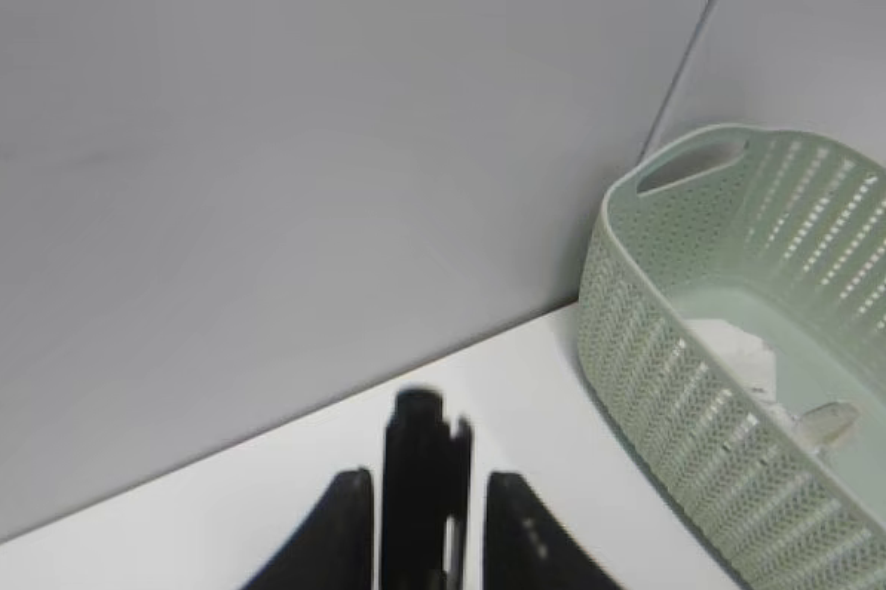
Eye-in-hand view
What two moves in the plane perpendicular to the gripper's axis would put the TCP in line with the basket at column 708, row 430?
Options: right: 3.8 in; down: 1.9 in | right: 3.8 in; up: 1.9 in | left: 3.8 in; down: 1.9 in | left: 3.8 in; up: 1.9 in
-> right: 3.8 in; down: 1.9 in
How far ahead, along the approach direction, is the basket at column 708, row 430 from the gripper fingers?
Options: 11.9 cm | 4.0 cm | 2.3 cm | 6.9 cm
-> 11.9 cm
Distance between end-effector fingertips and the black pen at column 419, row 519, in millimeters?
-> 11 mm
